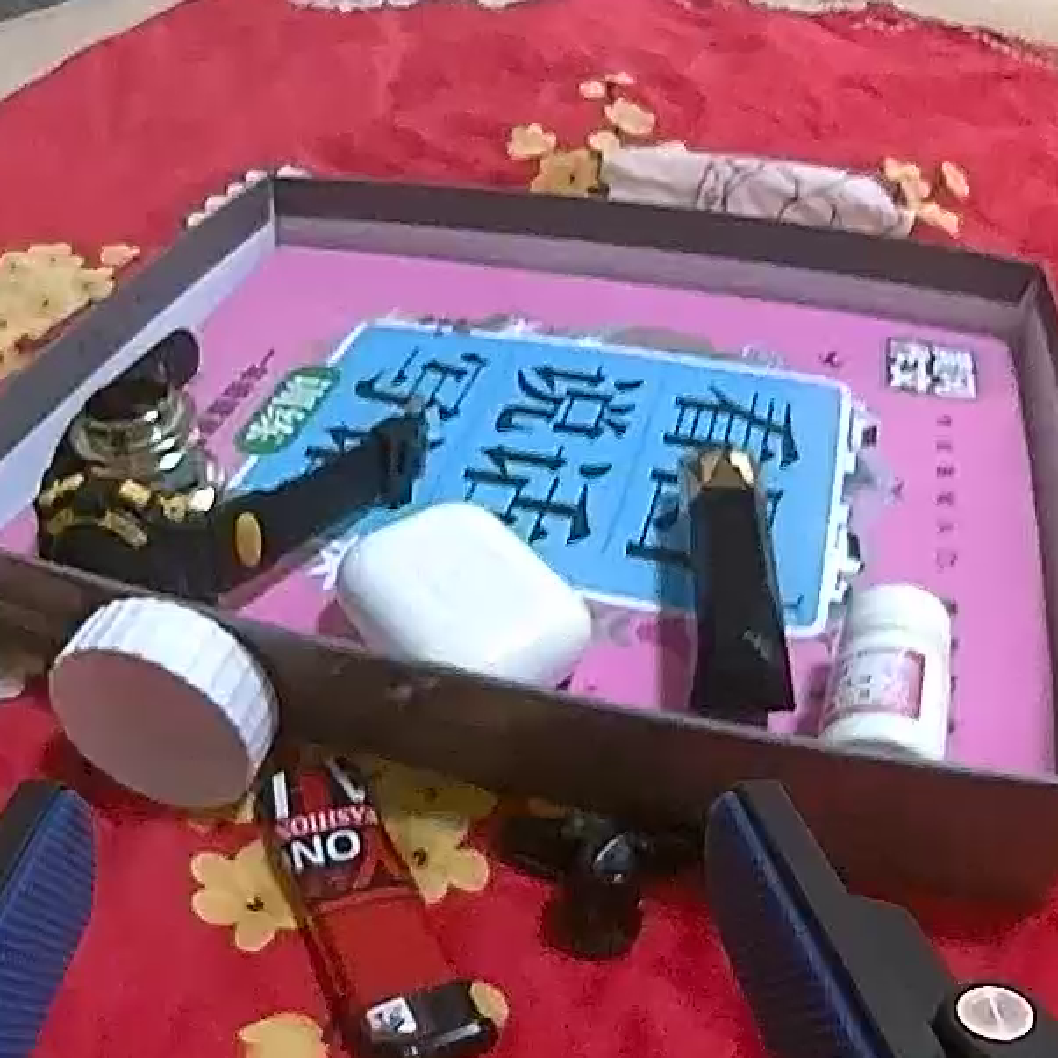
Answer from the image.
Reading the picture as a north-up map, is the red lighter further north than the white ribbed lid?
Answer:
No
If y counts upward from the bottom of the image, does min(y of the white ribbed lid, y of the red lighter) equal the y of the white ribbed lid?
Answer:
No
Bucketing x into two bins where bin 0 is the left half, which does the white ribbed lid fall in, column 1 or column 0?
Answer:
Column 0
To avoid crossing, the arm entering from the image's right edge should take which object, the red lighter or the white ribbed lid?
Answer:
The red lighter
